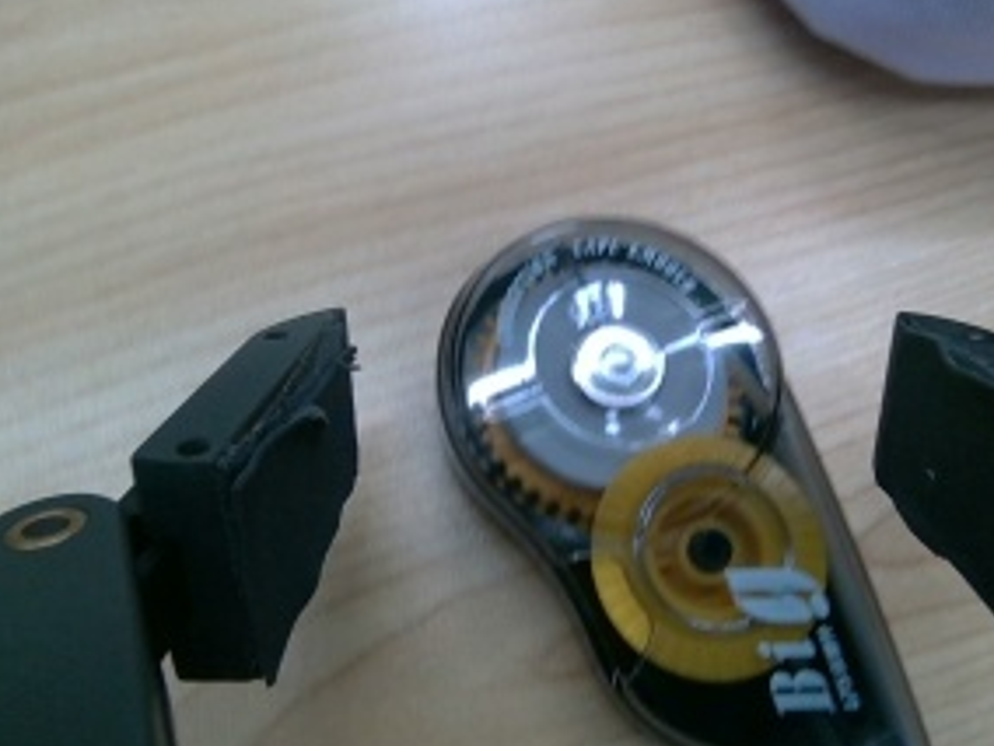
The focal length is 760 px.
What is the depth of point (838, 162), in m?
0.143
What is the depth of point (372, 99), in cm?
14.0
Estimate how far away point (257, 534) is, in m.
0.066
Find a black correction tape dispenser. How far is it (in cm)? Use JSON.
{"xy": [638, 460], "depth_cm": 9.0}
